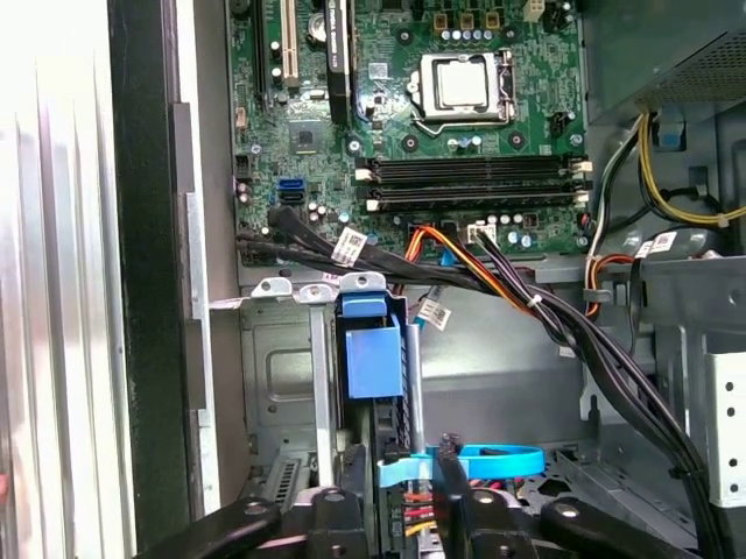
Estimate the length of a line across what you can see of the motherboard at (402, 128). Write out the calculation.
Actual size ≈ 24.3 cm
Edge pixels: (234, 128), (583, 128)
Size in the image = 583 - 234 = 349 px
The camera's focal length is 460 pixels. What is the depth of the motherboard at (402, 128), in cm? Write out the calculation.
Distance from the camera = focal length × actual size / size in the image = 460 × 24.3 / 349 = 32.0 cm
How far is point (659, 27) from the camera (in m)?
0.257
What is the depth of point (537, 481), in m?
0.302
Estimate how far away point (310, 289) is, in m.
0.174
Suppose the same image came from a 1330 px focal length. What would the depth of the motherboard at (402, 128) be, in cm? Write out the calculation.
Distance from the camera = focal length × actual size / size in the image = 1330 × 24.3 / 349 = 92.6 cm
